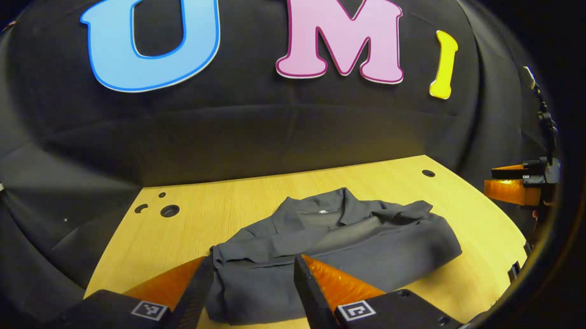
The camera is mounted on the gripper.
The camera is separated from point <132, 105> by 32.0 centimeters.
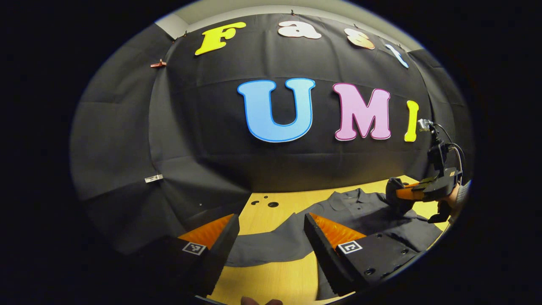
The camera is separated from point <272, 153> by 62.8 centimeters.
